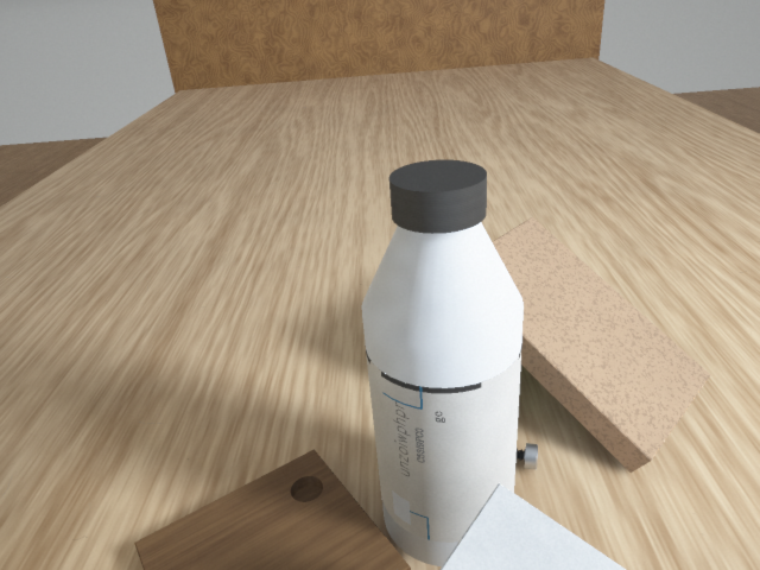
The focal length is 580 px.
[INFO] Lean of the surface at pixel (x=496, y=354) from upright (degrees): 0 degrees
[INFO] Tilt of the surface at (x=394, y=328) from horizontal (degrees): 64 degrees
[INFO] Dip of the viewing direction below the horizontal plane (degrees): 29 degrees
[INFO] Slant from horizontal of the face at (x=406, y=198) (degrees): 90 degrees
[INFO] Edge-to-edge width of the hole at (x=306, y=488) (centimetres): 1.4 centimeters
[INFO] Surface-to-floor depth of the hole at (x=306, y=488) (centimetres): 0.6 centimeters
